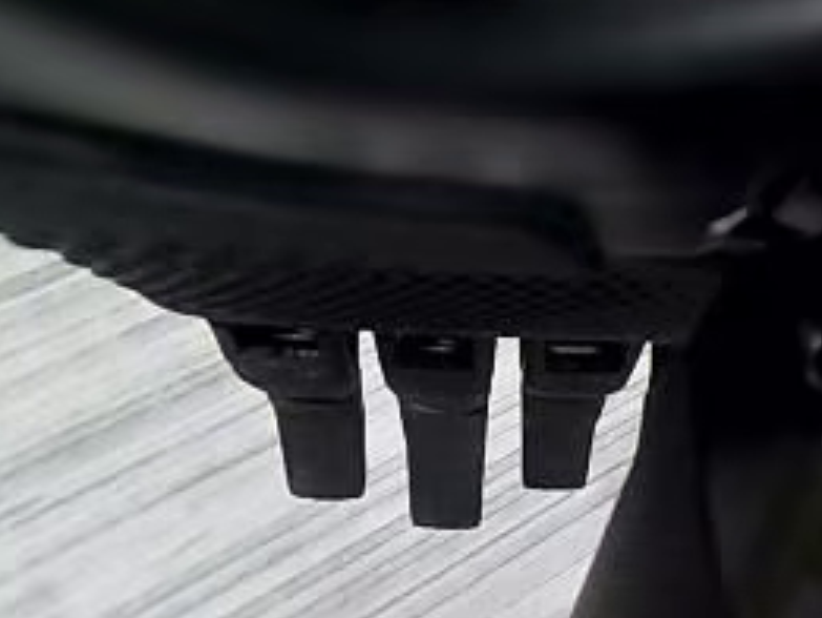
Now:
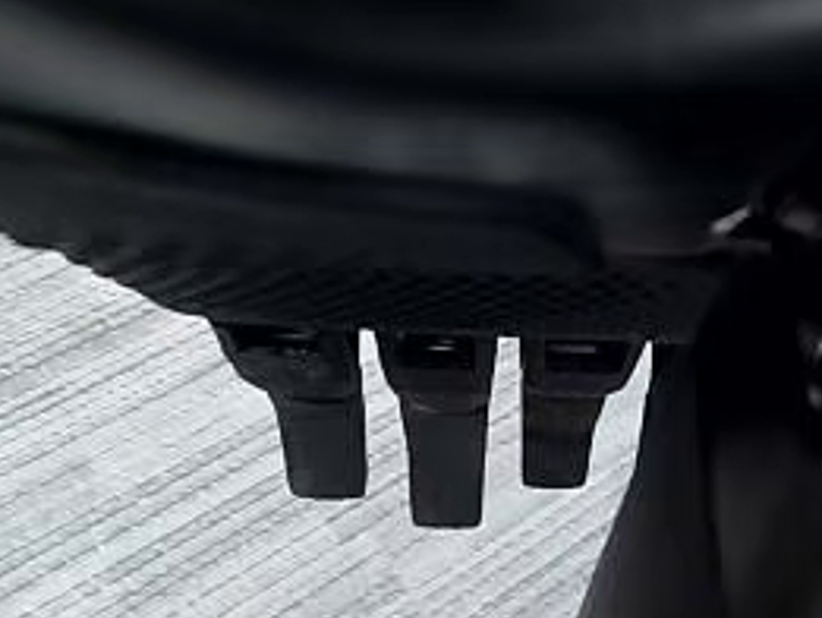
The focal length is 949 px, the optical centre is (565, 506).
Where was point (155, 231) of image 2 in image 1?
on the gripper
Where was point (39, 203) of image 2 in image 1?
on the gripper
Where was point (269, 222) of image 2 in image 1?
on the gripper
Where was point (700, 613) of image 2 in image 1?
on the gripper
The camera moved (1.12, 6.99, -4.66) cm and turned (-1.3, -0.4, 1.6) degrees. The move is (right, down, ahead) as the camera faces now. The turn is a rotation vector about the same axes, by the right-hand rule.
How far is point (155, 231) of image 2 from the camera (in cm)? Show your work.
Match in image 1: it moves with the camera, so can't triangulate
Depth ≈ 6.8 cm
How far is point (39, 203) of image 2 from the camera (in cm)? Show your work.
Match in image 1: it moves with the camera, so can't triangulate
Depth ≈ 6.5 cm
